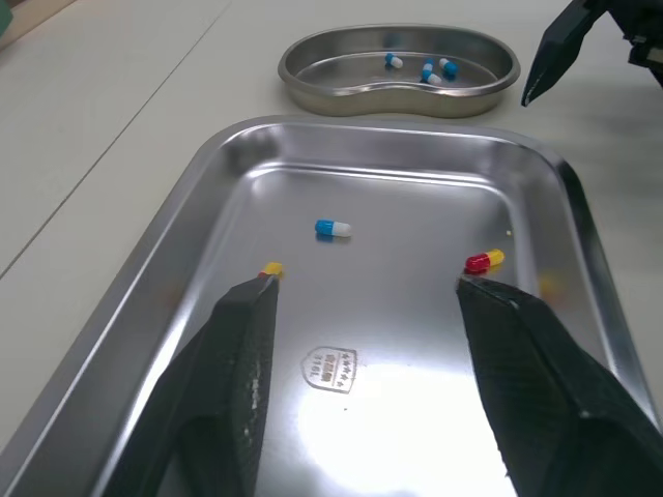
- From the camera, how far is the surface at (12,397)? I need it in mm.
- Roughly 165 millimetres.
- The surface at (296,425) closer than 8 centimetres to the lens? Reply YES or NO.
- NO.
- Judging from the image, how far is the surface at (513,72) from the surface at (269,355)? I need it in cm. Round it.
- Roughly 28 centimetres.
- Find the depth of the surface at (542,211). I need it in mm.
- Roughly 207 millimetres.
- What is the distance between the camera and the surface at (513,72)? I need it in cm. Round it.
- Roughly 28 centimetres.
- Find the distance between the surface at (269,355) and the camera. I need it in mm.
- Roughly 88 millimetres.
